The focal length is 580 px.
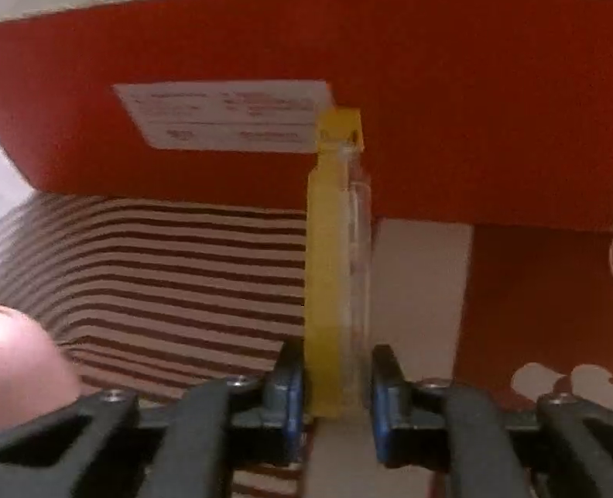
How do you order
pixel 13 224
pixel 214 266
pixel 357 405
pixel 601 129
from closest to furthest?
1. pixel 357 405
2. pixel 601 129
3. pixel 214 266
4. pixel 13 224

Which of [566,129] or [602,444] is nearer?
[602,444]

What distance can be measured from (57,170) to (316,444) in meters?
0.179

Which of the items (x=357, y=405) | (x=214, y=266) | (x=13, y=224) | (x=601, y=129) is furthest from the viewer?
(x=13, y=224)

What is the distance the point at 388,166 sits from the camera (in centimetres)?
19.4

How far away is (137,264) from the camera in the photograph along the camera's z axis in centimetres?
23.8

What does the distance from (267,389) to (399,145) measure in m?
0.107

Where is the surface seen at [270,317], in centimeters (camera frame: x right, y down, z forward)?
(-1.3, 2.5, 20.9)

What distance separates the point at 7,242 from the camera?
0.871ft

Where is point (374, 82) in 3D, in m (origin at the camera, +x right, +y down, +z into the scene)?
(0.020, -0.048, 0.162)

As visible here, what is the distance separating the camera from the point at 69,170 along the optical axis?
0.253m

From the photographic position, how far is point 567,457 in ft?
0.236

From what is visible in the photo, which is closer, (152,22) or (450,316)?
(152,22)

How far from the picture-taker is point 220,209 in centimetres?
24.5

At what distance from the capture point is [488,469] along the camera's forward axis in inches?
2.66

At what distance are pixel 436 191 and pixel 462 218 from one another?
0.017m

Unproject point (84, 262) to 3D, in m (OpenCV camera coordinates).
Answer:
(-0.099, 0.006, 0.245)

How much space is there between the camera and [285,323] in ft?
0.677

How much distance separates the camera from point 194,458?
0.072 meters

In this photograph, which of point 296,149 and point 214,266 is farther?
point 214,266

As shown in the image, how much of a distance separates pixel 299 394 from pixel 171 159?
0.145 m

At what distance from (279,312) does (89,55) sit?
114mm

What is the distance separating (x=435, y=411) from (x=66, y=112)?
0.612 ft
